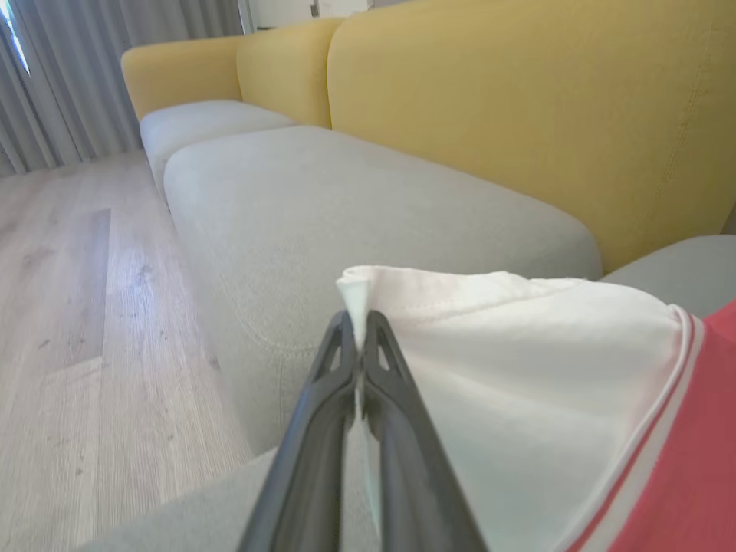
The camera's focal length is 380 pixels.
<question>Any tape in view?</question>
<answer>no</answer>
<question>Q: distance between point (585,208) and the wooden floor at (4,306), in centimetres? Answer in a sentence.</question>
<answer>They're about 155.1 cm apart.</answer>
